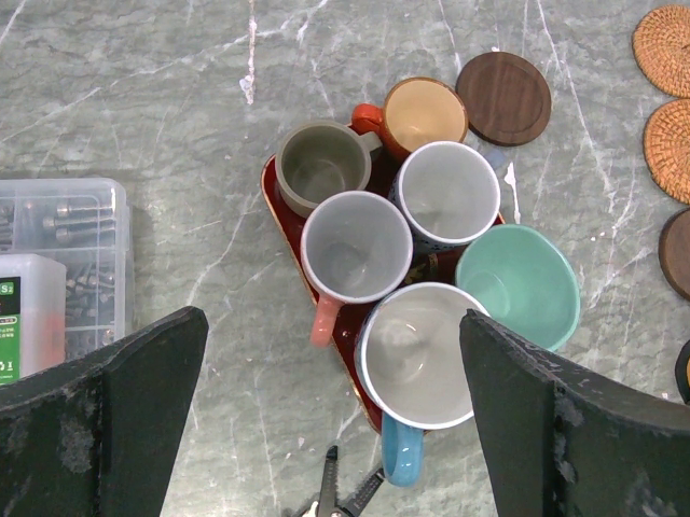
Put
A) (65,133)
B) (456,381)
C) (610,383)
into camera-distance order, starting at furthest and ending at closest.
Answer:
(65,133) → (456,381) → (610,383)

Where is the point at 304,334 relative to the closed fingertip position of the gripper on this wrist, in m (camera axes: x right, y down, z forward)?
(-0.026, 0.040, 0.210)

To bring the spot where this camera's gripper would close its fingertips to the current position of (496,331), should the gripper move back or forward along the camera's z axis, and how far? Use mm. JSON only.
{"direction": "back", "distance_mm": 32}

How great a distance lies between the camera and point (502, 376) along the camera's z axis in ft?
0.350

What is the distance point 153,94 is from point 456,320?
296 mm

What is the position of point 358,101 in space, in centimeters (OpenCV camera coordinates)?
(1.2, -13.5, 40.0)

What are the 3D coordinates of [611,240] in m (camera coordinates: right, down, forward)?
(0.237, -0.016, 0.409)

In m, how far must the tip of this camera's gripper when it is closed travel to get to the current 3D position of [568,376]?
0.077

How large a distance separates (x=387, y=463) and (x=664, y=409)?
231 mm

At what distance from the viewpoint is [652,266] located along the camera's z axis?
0.410 metres

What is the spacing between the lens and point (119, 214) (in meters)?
0.321

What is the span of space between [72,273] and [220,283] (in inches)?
3.90

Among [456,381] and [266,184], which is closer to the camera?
[456,381]

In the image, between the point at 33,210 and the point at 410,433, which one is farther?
the point at 33,210

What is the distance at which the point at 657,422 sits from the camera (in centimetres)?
6.0

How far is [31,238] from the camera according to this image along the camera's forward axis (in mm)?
315

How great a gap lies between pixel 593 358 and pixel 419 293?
21.0cm

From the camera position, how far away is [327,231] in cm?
31.3

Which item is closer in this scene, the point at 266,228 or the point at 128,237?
the point at 128,237

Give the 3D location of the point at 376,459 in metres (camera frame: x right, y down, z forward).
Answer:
(0.024, 0.152, 0.349)

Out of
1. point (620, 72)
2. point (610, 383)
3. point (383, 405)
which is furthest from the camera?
point (620, 72)

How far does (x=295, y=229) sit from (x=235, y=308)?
0.076m

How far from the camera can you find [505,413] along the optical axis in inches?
4.16

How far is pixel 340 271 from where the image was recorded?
0.359 m

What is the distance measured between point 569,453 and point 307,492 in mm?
306

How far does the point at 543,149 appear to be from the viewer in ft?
1.365

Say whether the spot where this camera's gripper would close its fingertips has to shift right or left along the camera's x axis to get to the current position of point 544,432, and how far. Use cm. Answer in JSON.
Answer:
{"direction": "right", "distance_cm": 4.1}
